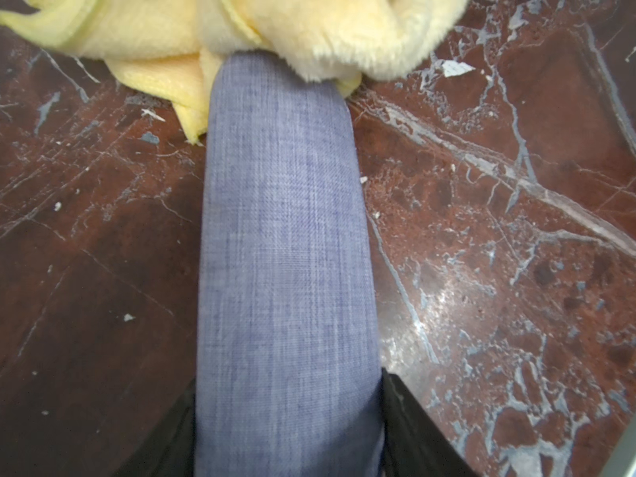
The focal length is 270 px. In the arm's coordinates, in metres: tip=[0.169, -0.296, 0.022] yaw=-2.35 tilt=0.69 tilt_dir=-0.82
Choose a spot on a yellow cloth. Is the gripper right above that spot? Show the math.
Yellow cloth: at (164, 43)
Spot straight below the gripper: (297, 388)
Offset right in the picture ≈ -0.057 m
Offset up in the picture ≈ 0.129 m
Picture right, in the arm's axes = (cos(yaw), sin(yaw)) = (cos(-2.35), sin(-2.35)) = (-0.703, -0.711)
Picture up, in the arm's axes = (-sin(yaw), cos(yaw)) = (0.711, -0.703)
Move = offset right × picture right + offset up × picture up = -0.057 × (-0.703, -0.711) + 0.129 × (0.711, -0.703) = (0.132, -0.050) m
New position = tip + move = (0.169, -0.296) + (0.132, -0.050) = (0.301, -0.346) m
Distance to move = √(0.132² + (-0.050)²) = 0.141 m
Lined up (within 0.02 m)? 0.141 ≥ 0.02, so no
